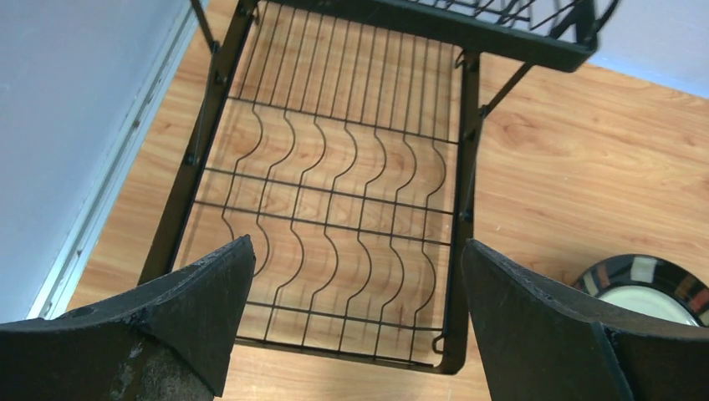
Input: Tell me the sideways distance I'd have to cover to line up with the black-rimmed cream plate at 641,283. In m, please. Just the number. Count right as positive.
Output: +0.298
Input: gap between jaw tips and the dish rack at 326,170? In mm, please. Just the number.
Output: 284
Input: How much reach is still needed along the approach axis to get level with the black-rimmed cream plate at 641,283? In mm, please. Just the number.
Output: 92
